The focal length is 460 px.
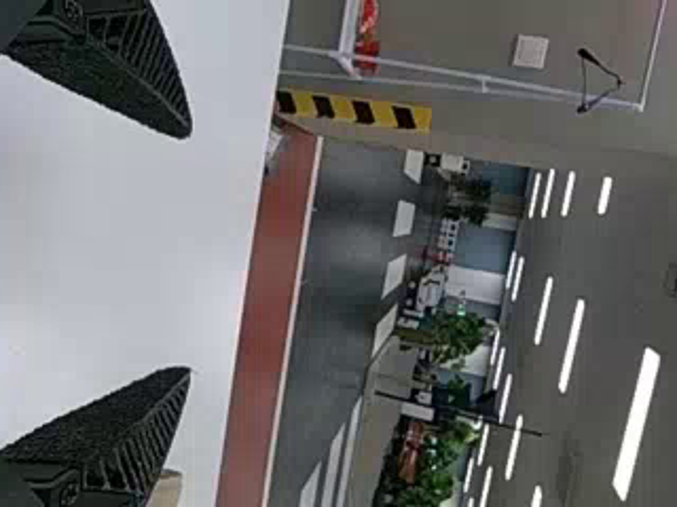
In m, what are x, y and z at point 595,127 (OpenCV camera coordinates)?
(1.037, -0.509, 1.766)

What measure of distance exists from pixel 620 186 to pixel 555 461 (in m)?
3.654

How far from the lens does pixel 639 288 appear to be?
4090mm

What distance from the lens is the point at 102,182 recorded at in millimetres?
325

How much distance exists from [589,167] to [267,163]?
1602 millimetres

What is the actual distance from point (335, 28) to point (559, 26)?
954 mm

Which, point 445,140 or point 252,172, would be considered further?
point 445,140

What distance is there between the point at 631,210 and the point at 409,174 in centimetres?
325.8

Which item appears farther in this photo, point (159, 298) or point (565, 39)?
point (565, 39)

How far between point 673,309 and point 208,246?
398.6 cm

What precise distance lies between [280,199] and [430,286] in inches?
284.49

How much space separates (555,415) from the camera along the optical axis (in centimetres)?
631.0

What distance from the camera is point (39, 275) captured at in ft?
0.958

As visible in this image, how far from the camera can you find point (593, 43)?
5.760 ft

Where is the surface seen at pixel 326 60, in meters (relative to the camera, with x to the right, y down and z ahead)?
(-0.049, -0.865, 2.048)

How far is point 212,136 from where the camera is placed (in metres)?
0.435

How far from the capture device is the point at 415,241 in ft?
30.582

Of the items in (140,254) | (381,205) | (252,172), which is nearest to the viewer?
(140,254)

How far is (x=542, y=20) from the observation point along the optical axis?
180.6 centimetres

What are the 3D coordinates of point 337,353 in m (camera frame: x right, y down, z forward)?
(-0.003, 1.054, 4.825)

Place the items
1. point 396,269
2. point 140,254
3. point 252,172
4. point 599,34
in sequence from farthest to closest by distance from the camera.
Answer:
point 396,269 → point 599,34 → point 252,172 → point 140,254

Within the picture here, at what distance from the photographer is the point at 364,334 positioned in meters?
6.053

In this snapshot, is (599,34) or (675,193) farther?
(675,193)
